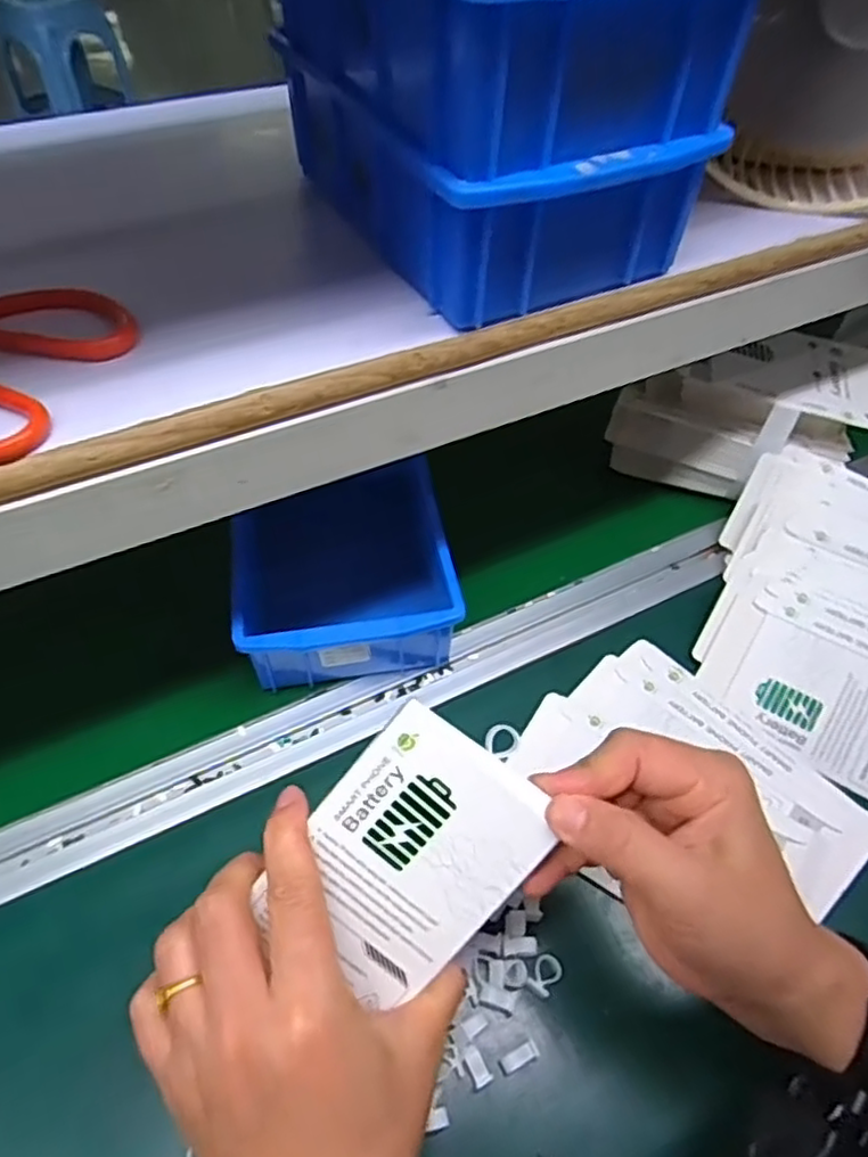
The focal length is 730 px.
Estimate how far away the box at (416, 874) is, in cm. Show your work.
Endpoints: (535, 787), (353, 994)
Real size ≈ 10.4 cm
Apparent size = sqrt((535 - 353)^2 + (994 - 787)^2) = 276 px
Depth = focal length * real size / apparent size = 730 * 10.4 / 276 = 27.5 cm
